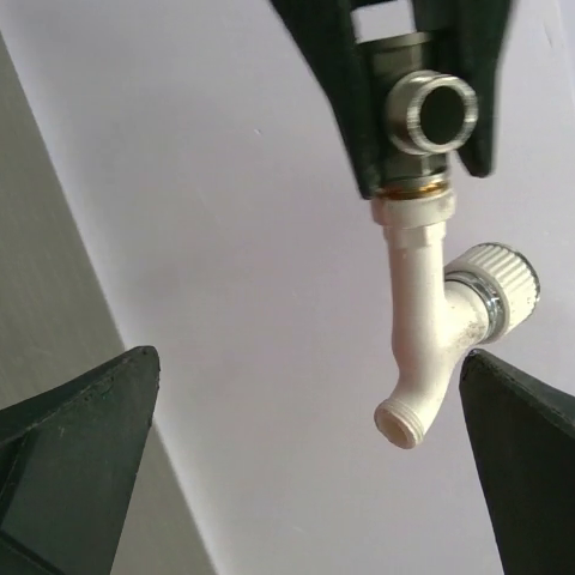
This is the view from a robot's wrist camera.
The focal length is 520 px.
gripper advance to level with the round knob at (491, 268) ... 0.058 metres
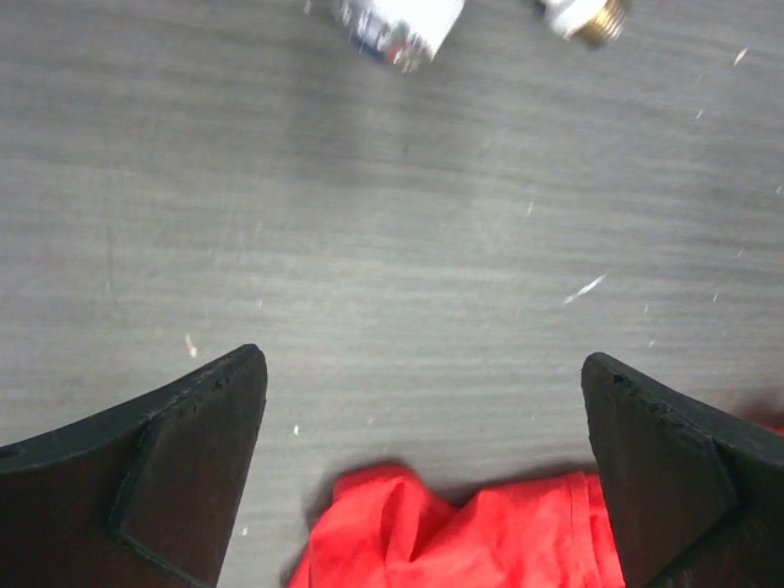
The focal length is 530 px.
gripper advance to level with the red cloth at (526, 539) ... 0.006 metres
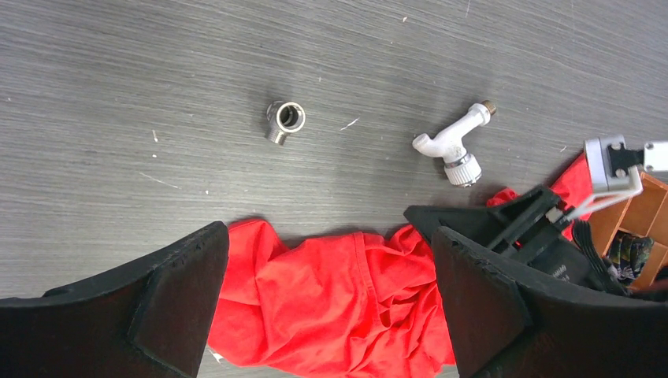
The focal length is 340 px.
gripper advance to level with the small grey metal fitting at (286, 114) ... 0.164 metres
